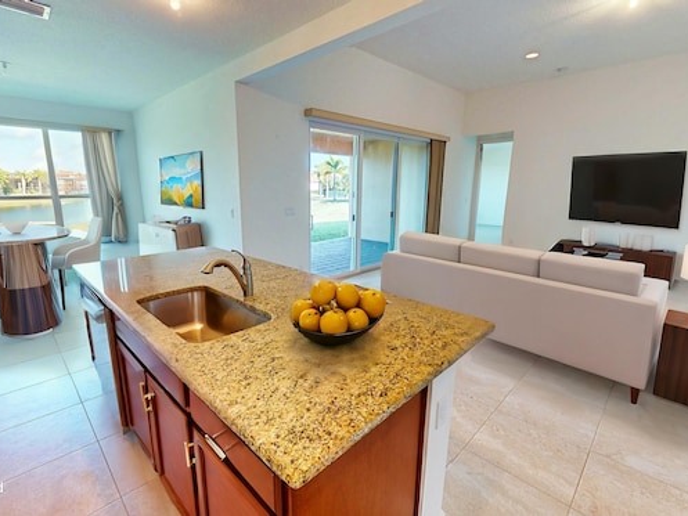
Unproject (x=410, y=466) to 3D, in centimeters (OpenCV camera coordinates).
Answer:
(21, 66, 110)

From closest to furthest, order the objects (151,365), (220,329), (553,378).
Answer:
(151,365) < (220,329) < (553,378)

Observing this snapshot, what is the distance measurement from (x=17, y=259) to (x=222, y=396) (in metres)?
3.30

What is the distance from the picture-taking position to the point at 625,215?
504 centimetres

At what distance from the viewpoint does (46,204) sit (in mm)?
4761

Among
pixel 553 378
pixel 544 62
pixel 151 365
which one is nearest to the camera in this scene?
pixel 151 365

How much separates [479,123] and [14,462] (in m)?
7.00

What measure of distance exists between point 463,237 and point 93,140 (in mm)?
6646

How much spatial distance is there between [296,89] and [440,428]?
12.2ft

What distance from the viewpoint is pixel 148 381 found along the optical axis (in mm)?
1294

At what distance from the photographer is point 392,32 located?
146 inches

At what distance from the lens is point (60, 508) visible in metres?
1.39

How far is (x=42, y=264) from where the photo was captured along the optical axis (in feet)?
9.81

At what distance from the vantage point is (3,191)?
439cm

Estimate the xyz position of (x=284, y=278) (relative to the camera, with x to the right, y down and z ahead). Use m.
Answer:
(-0.32, 0.11, 1.77)

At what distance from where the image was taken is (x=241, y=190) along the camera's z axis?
3.58 metres

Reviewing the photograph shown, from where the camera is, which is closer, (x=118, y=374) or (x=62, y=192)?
(x=118, y=374)

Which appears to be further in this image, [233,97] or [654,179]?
[654,179]

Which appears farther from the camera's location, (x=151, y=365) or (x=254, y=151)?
(x=254, y=151)

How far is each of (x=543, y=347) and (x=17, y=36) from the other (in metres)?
4.76

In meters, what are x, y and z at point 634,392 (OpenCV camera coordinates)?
(1.78, 0.83, 2.25)

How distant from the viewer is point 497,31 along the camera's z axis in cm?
367

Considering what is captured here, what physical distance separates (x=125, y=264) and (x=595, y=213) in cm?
596
